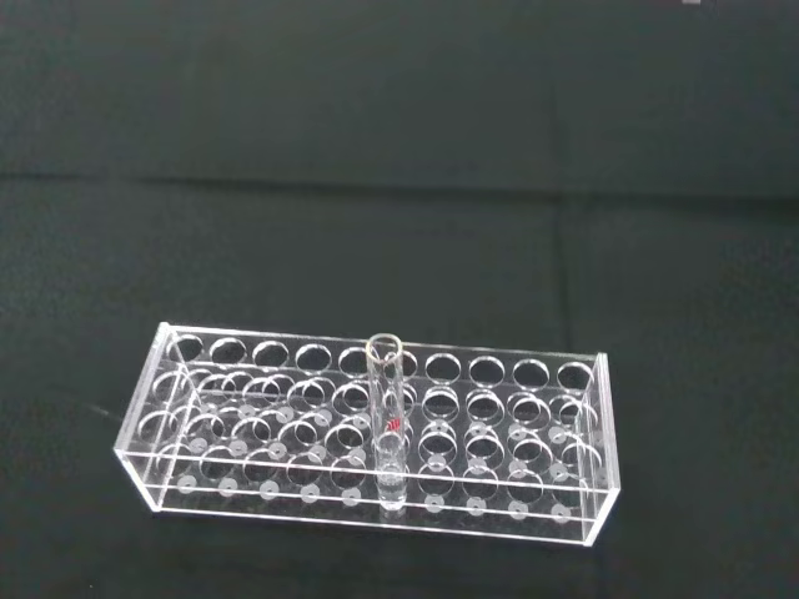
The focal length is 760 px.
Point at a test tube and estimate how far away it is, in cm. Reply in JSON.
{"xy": [383, 348], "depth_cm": 33.4}
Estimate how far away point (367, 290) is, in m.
0.544
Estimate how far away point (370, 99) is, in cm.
68.5
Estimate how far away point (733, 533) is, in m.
0.434
